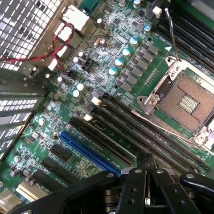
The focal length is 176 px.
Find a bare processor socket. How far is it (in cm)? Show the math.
Pixel: (187, 102)
Edge pixels: (167, 88), (208, 118)
Apparent size = sqrt((208 - 167)^2 + (118 - 88)^2) = 51 px
Actual size: about 5.8 cm
Depth = focal length * actual size / apparent size = 176 * 5.8 / 51 = 20.0 cm
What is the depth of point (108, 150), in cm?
20.2
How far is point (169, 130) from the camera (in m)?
0.188
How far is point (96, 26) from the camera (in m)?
0.202
